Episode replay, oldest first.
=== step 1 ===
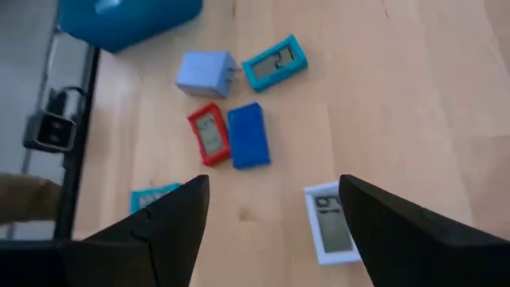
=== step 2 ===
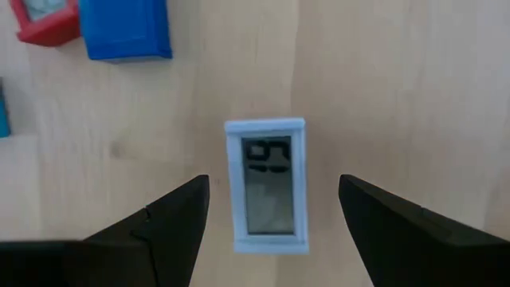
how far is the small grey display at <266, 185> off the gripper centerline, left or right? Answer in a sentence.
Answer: The TCP must translate sideways to align with the small grey display at <266, 185>, by 5 mm left.
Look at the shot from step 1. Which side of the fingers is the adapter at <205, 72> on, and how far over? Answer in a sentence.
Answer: With respect to the gripper tips, the lateral displacement of the adapter at <205, 72> is 63 mm left.
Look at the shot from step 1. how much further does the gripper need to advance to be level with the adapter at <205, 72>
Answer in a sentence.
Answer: The approach-axis offset between the TCP and the adapter at <205, 72> is 194 mm.
